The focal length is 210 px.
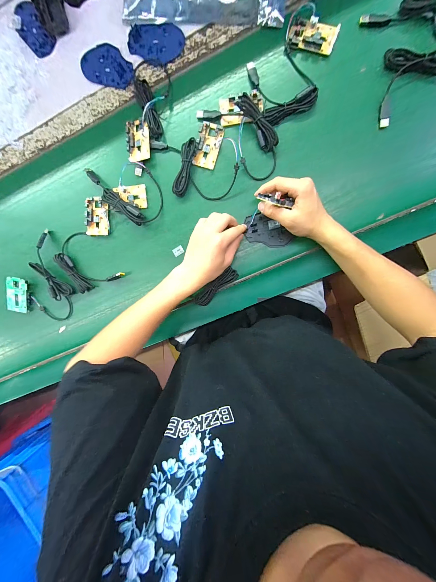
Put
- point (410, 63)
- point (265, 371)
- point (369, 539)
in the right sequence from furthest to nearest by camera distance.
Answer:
point (410, 63), point (265, 371), point (369, 539)

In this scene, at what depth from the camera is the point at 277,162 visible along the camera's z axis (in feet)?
1.286

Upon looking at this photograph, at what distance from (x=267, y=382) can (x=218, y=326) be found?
267 mm

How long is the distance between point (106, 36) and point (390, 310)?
74.0cm

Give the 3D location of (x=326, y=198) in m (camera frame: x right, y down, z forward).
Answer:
(0.204, -0.174, 0.389)

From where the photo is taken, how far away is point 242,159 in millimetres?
382

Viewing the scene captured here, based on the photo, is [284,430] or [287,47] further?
[287,47]

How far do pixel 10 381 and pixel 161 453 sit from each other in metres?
0.551

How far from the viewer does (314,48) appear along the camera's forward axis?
14.45 inches

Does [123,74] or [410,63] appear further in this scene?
[123,74]

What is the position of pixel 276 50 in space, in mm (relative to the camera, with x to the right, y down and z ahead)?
(106, -439, 374)

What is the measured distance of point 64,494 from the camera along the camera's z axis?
19.7 centimetres

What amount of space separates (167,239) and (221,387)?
301 mm

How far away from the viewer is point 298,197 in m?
0.324

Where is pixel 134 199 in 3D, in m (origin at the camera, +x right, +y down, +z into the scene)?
(-0.171, -0.187, 0.419)

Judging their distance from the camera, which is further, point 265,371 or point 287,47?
point 287,47

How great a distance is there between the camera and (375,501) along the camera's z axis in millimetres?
150

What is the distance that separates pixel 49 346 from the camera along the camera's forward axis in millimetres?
481

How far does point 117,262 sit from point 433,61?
0.666 m

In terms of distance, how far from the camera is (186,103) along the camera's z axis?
401 millimetres

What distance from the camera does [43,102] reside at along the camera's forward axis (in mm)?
431

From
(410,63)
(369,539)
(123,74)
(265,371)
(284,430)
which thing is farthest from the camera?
(123,74)

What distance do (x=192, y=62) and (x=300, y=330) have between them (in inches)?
21.40
